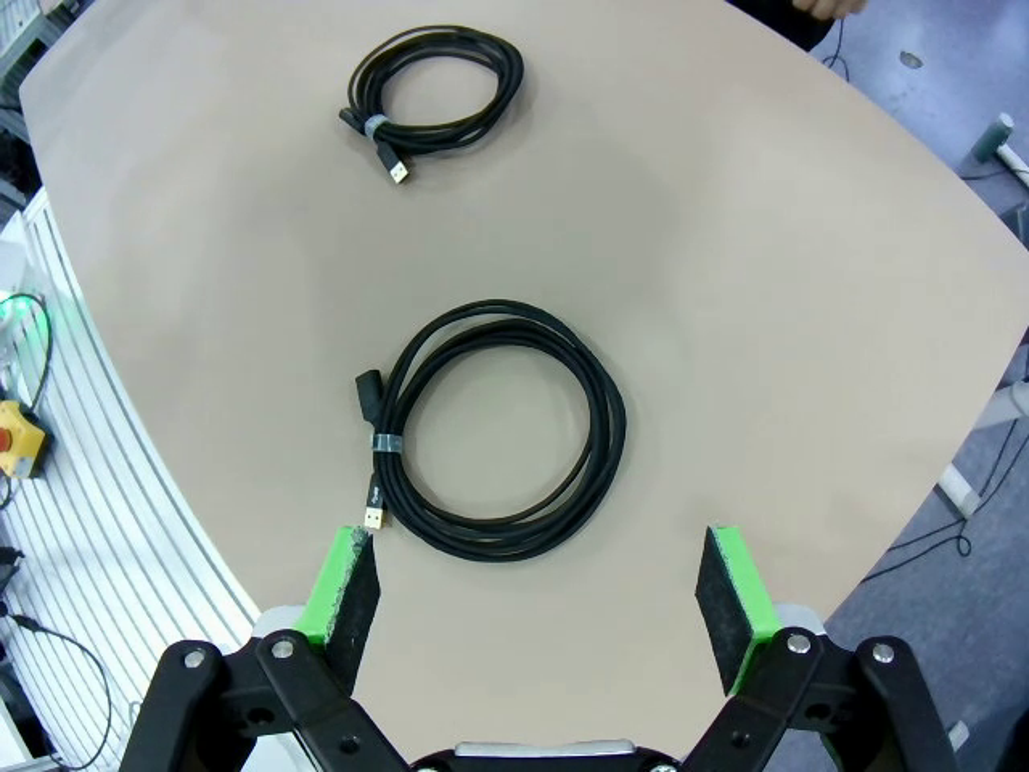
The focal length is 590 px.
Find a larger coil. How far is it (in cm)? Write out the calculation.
Pixel: (610, 431)
Endpoints: (390, 514), (595, 356)
Apparent size = sqrt((595 - 390)^2 + (514 - 356)^2) = 259 px
Physical size ≈ 15.5 cm
Distance from the camera = focal length * physical size / apparent size = 590 * 15.5 / 259 = 35.3 cm
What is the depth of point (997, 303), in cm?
32.0
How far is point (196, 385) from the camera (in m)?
0.402
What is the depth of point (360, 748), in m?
0.074
